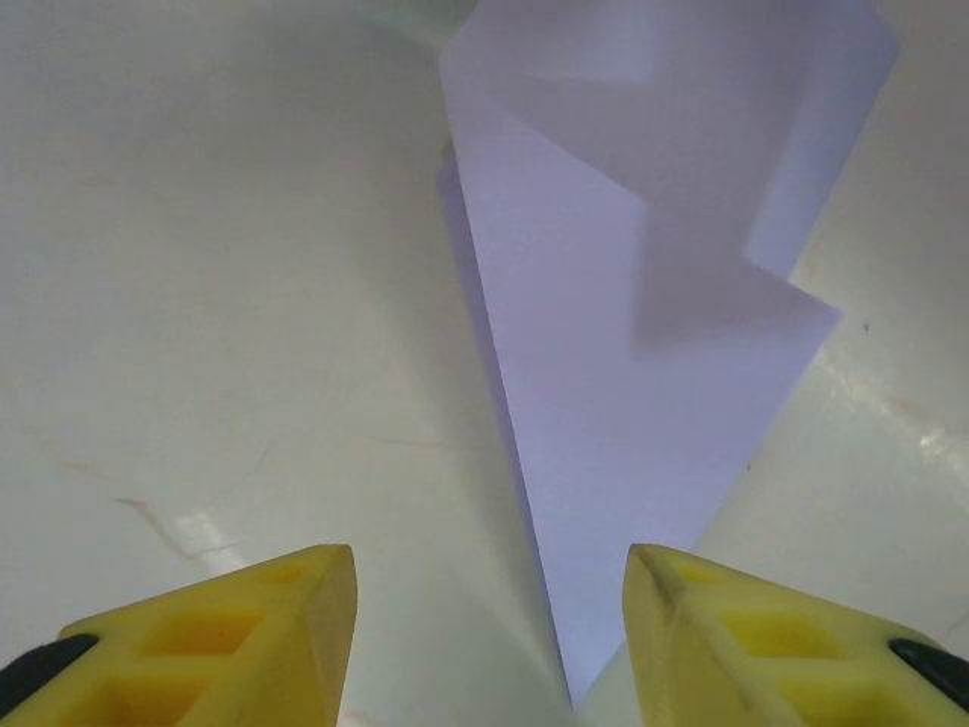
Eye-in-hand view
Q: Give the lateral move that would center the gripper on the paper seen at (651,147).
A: Right: 4.6 centimetres
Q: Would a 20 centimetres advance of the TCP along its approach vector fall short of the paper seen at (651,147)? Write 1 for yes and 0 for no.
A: 0
